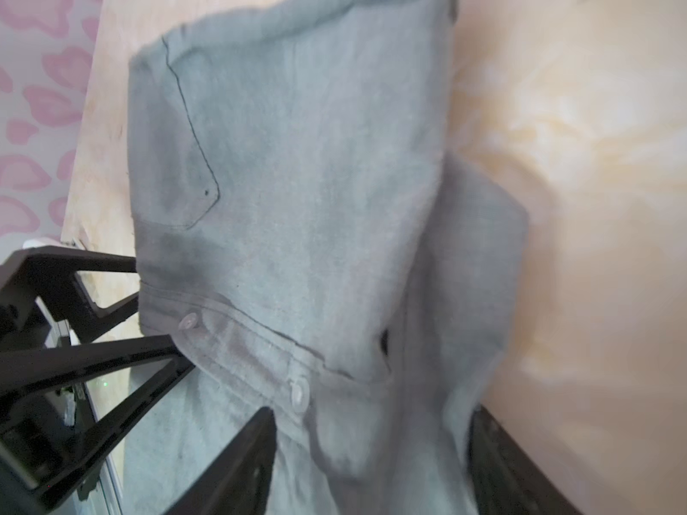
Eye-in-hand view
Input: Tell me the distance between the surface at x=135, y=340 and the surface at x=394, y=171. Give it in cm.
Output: 14.2 centimeters
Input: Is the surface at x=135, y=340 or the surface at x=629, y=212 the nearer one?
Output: The surface at x=629, y=212
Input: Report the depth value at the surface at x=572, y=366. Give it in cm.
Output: 8.2 centimeters
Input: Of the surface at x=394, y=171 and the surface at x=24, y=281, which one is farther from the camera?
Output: The surface at x=24, y=281
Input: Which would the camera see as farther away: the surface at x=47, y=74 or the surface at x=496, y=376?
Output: The surface at x=47, y=74
